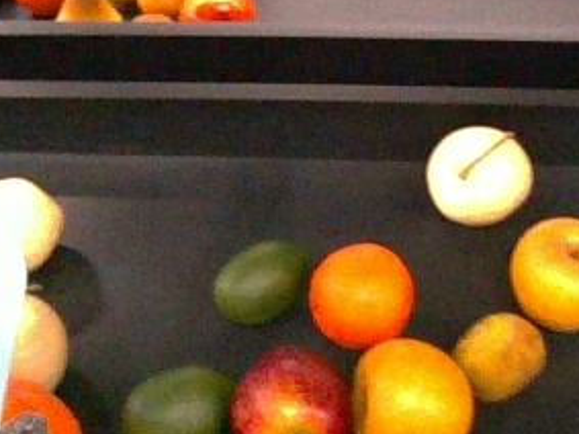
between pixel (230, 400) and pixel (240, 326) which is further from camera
It would be pixel (240, 326).
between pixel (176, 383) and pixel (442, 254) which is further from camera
It would be pixel (442, 254).
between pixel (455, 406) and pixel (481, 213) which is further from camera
It would be pixel (481, 213).
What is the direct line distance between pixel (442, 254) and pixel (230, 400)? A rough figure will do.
They're about 247 mm apart.
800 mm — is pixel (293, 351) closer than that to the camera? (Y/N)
Y
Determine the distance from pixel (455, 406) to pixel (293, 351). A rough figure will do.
Around 123 mm.
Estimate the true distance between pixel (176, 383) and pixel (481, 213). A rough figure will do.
I get 314 mm.
